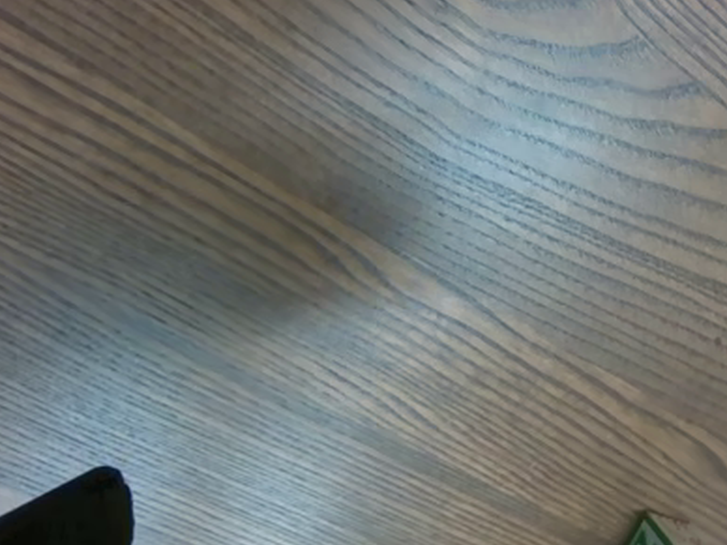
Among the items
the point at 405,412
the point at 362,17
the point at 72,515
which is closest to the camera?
the point at 72,515

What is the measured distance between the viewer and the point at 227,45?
219 millimetres

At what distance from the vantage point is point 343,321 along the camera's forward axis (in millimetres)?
248

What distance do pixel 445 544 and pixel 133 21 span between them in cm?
25.0

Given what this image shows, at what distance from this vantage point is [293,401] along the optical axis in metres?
0.256

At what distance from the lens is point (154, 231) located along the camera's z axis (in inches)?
9.21

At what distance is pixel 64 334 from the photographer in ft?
0.794

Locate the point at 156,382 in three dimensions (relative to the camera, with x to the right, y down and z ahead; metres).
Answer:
(-0.080, 0.044, 0.249)

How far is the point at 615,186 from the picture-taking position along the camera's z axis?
240 mm

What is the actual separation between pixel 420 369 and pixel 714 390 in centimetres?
14.4

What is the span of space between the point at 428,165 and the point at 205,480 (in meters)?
0.160

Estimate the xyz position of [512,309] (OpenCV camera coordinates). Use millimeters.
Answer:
(63, 16, 251)

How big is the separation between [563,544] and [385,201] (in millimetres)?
191

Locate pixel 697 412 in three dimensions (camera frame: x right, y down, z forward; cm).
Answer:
(16.0, 6.7, 27.2)

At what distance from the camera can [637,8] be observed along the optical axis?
222mm

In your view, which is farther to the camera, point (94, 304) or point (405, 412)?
point (405, 412)

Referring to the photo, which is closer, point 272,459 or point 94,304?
point 94,304

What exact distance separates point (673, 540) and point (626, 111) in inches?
7.84

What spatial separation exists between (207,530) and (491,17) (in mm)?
240

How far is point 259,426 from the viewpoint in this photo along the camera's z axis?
25.7 centimetres

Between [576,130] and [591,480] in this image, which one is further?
[591,480]

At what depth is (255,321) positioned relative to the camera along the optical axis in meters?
0.245

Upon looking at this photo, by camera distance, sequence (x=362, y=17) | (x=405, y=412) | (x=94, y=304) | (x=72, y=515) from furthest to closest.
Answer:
(x=405, y=412) > (x=94, y=304) > (x=362, y=17) > (x=72, y=515)
